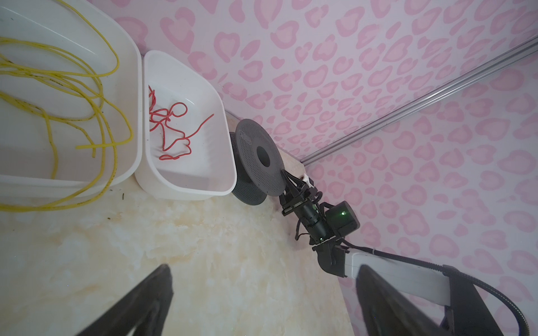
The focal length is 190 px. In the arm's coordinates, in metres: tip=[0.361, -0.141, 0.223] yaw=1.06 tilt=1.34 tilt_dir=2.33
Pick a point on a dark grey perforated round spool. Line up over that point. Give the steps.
Dark grey perforated round spool: pixel (253, 138)
Going straight down, the gripper lands at: (96, 315)
Offset right in the image ≈ 0.145 m
Offset up in the image ≈ 0.341 m
Image right, in the arm's axes = (cos(yaw), sin(yaw)) = (cos(1.06), sin(1.06)) = (0.489, 0.872)
Image up, in the arm's axes = (-sin(yaw), cos(yaw)) = (-0.872, 0.489)
Move = offset right * image right + offset up * image up = 0.145 * (0.489, 0.872) + 0.341 * (-0.872, 0.489) = (-0.226, 0.293) m
Target = tip + move = (0.361, -0.141) + (-0.226, 0.293) = (0.135, 0.152) m
Length of the move = sqrt((-0.226)^2 + 0.293^2) = 0.370 m
Already lined up (within 0.02 m)? 0.370 >= 0.02, so no
